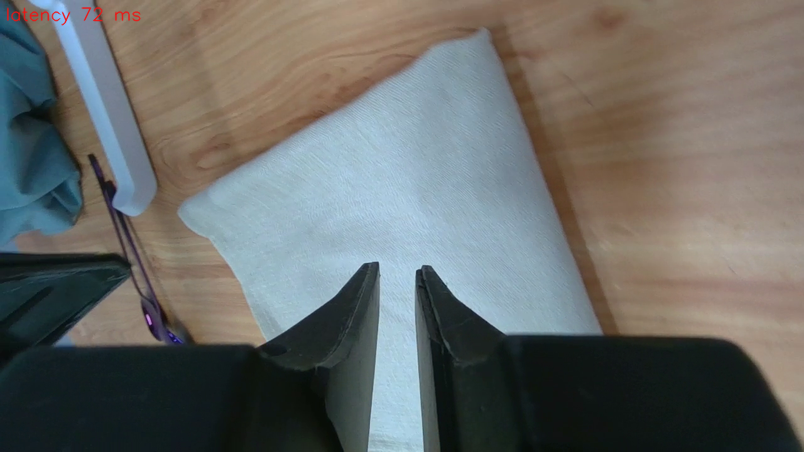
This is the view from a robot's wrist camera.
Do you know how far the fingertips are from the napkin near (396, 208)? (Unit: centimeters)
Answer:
8.4
